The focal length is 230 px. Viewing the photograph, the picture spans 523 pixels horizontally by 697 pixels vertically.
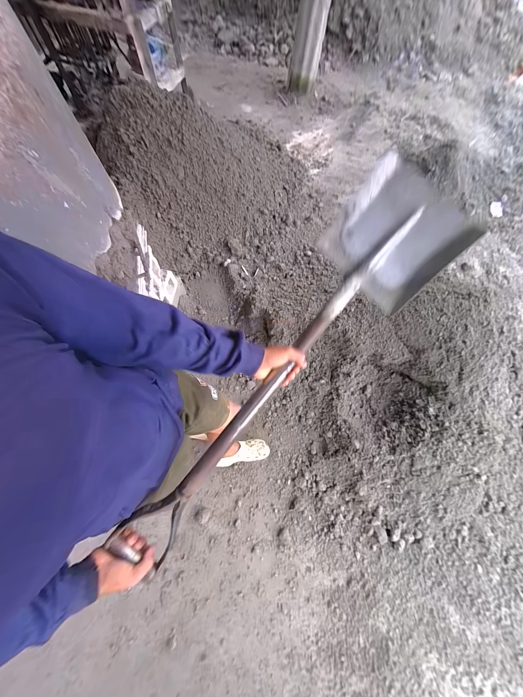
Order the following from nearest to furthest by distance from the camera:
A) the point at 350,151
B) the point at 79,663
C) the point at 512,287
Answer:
1. the point at 79,663
2. the point at 512,287
3. the point at 350,151

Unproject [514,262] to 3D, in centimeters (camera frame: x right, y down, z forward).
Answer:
(175.3, -59.5, 161.4)

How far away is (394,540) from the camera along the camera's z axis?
0.994 metres

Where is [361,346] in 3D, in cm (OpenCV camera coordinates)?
(43.9, -0.9, 101.9)

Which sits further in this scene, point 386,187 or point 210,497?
point 210,497

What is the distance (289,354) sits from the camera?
0.440 m

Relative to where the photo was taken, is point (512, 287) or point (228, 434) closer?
point (228, 434)

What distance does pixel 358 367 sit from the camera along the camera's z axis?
1.064 metres

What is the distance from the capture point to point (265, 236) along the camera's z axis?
1.494 metres

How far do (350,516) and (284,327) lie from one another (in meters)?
0.903

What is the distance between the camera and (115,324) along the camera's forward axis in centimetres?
27.4

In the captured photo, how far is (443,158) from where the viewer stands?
1616 millimetres

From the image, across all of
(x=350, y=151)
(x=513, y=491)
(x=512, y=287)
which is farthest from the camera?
(x=350, y=151)

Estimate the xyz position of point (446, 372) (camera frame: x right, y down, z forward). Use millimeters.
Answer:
(730, 95, 916)

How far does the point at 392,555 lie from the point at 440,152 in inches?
96.38

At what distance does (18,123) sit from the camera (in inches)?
20.30

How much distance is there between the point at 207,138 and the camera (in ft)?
4.270

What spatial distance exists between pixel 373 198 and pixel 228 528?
4.170 feet

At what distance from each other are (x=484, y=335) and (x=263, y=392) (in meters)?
0.927

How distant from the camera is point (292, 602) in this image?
0.936m

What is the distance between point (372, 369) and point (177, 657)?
53.83 inches

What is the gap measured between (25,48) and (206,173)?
859 mm
